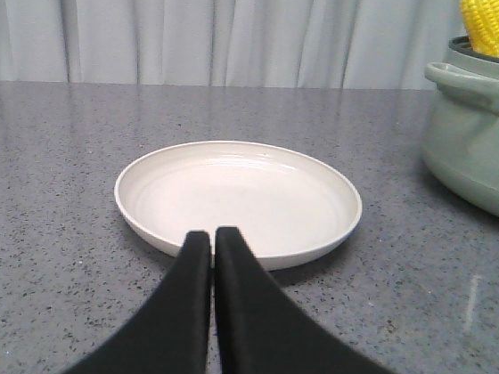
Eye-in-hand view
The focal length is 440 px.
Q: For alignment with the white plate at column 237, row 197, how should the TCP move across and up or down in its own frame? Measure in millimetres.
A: 28 right and 113 down
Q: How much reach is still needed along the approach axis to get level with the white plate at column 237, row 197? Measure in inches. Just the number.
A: 9.6
